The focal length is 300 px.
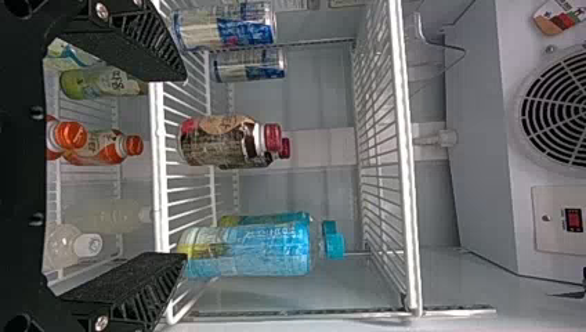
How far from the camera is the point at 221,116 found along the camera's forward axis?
15.51 inches

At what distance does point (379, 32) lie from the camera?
42.5 centimetres

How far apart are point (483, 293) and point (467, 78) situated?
14.80 inches

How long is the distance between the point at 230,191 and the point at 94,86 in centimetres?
31.8

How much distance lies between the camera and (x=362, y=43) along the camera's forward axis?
0.553 meters

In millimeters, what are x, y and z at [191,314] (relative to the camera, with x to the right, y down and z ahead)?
(-136, 192, 381)

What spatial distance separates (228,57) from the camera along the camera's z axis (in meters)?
0.524

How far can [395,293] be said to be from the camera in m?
0.429

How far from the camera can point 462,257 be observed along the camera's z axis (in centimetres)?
55.8

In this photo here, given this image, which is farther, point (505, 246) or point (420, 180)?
point (420, 180)

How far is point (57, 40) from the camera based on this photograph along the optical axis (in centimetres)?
38.6

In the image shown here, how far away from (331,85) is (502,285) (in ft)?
1.608

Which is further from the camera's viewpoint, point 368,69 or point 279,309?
point 368,69

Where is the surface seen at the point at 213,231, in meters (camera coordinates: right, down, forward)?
(-0.107, 0.085, 0.381)

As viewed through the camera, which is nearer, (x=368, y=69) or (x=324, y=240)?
(x=324, y=240)

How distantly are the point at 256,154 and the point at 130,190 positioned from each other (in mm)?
452

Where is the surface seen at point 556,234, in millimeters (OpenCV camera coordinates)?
(372, 101, 428)

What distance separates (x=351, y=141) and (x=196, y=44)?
385mm

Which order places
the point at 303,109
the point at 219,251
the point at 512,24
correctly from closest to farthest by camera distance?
1. the point at 219,251
2. the point at 512,24
3. the point at 303,109

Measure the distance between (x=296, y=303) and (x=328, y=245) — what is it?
0.105 m

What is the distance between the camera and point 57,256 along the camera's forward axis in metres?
0.383

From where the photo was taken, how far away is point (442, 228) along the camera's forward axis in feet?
2.160

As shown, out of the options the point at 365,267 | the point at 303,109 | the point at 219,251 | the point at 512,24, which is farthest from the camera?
the point at 303,109
